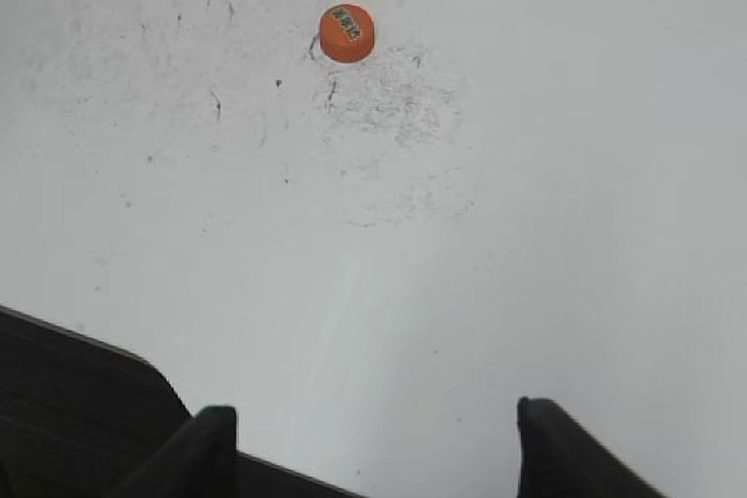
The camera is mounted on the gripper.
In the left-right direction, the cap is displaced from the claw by 0.010 m left.
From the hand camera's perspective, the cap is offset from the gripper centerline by 0.056 m up.
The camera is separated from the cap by 0.367 m.
